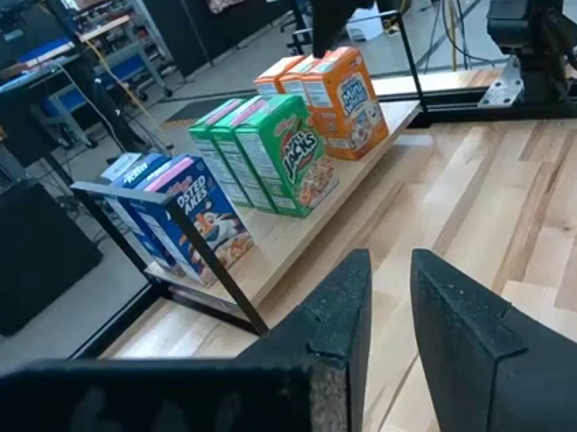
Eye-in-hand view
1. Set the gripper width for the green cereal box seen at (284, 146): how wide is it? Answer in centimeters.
around 7.9 centimeters
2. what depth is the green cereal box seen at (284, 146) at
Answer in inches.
around 18.8 inches
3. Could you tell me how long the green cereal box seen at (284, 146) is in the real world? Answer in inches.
around 5.4 inches
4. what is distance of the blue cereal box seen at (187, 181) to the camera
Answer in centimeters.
around 43.5 centimeters
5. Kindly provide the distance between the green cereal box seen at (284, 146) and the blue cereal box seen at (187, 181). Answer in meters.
around 0.106 meters
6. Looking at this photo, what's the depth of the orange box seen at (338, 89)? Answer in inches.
around 20.8 inches
